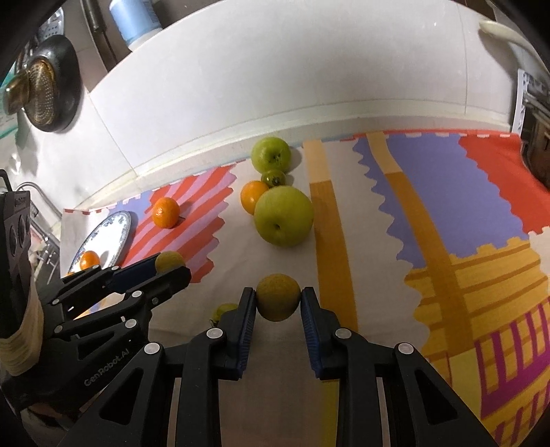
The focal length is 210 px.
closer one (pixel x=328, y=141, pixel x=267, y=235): pixel x=267, y=235
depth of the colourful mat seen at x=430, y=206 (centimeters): 16.6
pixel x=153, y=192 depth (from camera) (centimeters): 33.0
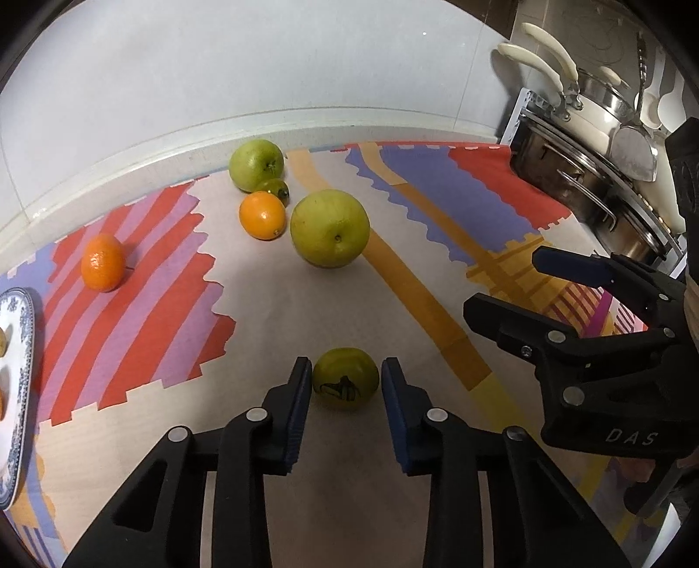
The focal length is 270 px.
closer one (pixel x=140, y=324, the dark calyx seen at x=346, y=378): dark calyx seen at x=346, y=378
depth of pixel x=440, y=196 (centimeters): 26.3
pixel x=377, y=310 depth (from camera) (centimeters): 16.1
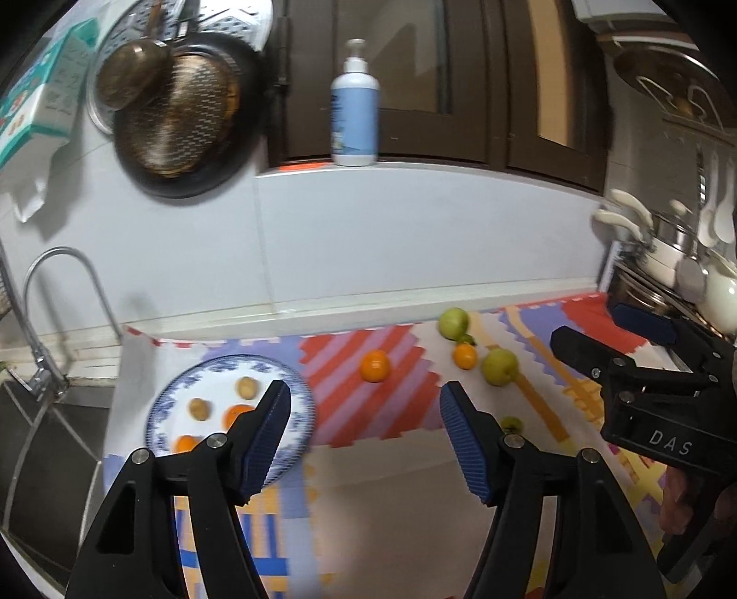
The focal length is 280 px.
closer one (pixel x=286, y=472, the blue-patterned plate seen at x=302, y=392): pixel x=286, y=472
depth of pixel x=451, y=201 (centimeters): 37.4
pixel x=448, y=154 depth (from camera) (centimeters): 39.8
